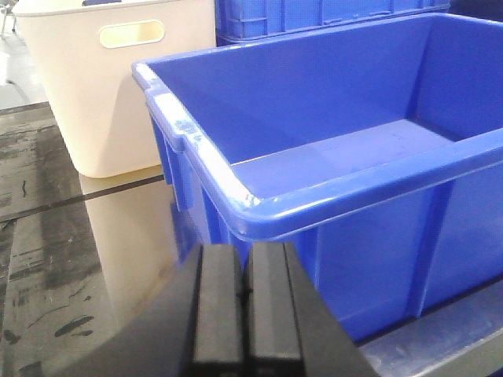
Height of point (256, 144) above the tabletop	0.8 inches
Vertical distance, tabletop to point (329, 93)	2.8 inches
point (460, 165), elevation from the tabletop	6.1 inches
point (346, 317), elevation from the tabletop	1.6 inches
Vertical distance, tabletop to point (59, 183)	0.0 inches
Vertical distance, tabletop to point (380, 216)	4.9 inches
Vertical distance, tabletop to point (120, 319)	0.0 inches
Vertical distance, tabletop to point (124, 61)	6.4 inches
